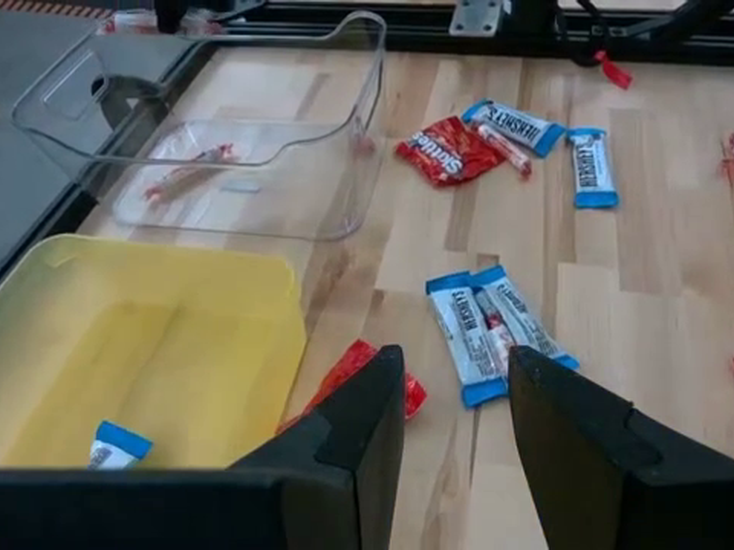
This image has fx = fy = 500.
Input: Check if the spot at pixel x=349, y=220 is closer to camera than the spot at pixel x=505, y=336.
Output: No.
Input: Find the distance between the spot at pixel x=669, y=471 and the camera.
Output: About 5.3 cm.
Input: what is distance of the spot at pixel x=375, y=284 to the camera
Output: About 37.0 cm.
